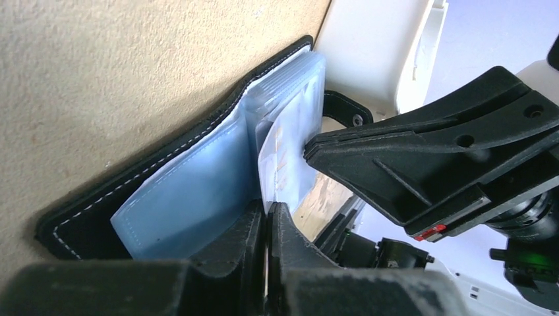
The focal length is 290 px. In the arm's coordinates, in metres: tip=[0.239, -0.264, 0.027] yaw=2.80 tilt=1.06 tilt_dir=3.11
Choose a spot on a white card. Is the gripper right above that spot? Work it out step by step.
White card: at (281, 155)
Going straight down, the gripper lands at: (235, 191)
Error right in the picture ≈ 0.014 m
Error up in the picture ≈ 0.023 m
Picture right, in the arm's axes = (cos(yaw), sin(yaw)) = (cos(2.80), sin(2.80)) = (-0.942, 0.335)
Picture up, in the arm's axes = (-sin(yaw), cos(yaw)) = (-0.335, -0.942)
Move = error right × picture right + error up × picture up = 0.014 × (-0.942, 0.335) + 0.023 × (-0.335, -0.942) = (-0.021, -0.017) m
Target = tip + move = (0.239, -0.264) + (-0.021, -0.017) = (0.218, -0.281) m
Length of the move = √((-0.021)² + (-0.017)²) = 0.027 m
Lined up (within 0.02 m)? 0.027 ≥ 0.02, so no
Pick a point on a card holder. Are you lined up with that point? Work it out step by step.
Card holder: at (165, 191)
Going straight down, the gripper lands at: (235, 191)
Error right in the picture ≈ -0.048 m
Error up in the picture ≈ 0.039 m
Picture right, in the arm's axes = (cos(yaw), sin(yaw)) = (cos(2.80), sin(2.80)) = (-0.942, 0.335)
Picture up, in the arm's axes = (-sin(yaw), cos(yaw)) = (-0.335, -0.942)
Move = error right × picture right + error up × picture up = -0.048 × (-0.942, 0.335) + 0.039 × (-0.335, -0.942) = (0.032, -0.053) m
Target = tip + move = (0.239, -0.264) + (0.032, -0.053) = (0.271, -0.317) m
Length of the move = √(0.032² + (-0.053)²) = 0.062 m
Lined up (within 0.02 m)? 0.062 ≥ 0.02, so no
